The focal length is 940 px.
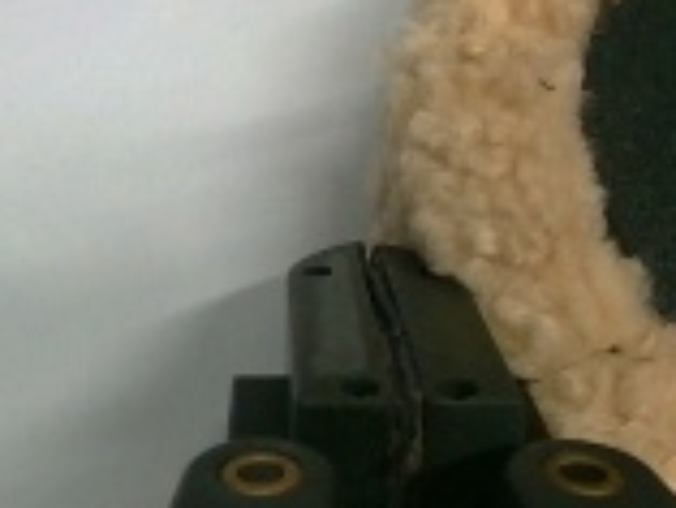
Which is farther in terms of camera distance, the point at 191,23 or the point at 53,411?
the point at 191,23

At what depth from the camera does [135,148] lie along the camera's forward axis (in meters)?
0.125

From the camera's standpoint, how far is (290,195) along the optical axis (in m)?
0.124

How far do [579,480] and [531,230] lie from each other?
0.043 m

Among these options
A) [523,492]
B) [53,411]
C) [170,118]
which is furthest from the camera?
[170,118]

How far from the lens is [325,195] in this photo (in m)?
0.118

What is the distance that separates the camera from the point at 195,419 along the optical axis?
0.107 m

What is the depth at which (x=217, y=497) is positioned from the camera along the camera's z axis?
68 mm

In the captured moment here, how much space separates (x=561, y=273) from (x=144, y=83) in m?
0.063

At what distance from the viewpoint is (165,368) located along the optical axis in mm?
110

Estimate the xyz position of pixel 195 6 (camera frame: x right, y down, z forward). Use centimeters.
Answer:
(-2.1, -3.7, 13.9)

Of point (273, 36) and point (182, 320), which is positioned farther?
point (273, 36)

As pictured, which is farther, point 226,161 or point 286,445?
point 226,161

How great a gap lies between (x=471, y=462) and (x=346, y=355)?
15 mm

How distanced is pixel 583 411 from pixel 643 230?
0.105ft

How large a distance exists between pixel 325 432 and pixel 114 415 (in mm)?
39

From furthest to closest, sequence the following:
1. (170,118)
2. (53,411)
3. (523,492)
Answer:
(170,118) → (53,411) → (523,492)

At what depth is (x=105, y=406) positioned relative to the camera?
107mm

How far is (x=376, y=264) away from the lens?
10.6 centimetres

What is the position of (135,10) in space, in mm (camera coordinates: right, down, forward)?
(-30, -36, 138)

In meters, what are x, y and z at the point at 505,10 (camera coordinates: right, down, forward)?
(0.022, -0.032, 0.128)

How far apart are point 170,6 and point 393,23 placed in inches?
1.30

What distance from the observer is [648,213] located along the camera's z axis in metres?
0.126
